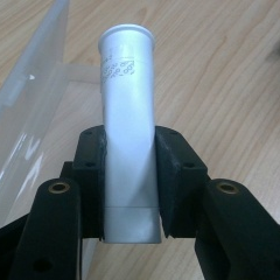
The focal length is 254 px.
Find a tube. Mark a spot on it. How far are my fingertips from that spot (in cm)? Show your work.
Where the fingertips would meet: pixel (126, 157), depth: about 11.4 cm
Tube: pixel (128, 123), depth: about 9.6 cm
Forward = object depth - fingertip depth = 9.6 - 11.4 = -1.8 cm
Right of the fingertips: about -0.1 cm
Down from the fingertips: about -1.4 cm
Total distance = sqrt(forward^2 + right^2 + down^2) = sqrt((-1.8)^2 + (-0.1)^2 + (-1.4)^2) = 2.3 cm
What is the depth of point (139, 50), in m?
0.106
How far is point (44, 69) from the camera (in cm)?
18.4
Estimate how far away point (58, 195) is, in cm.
6.9
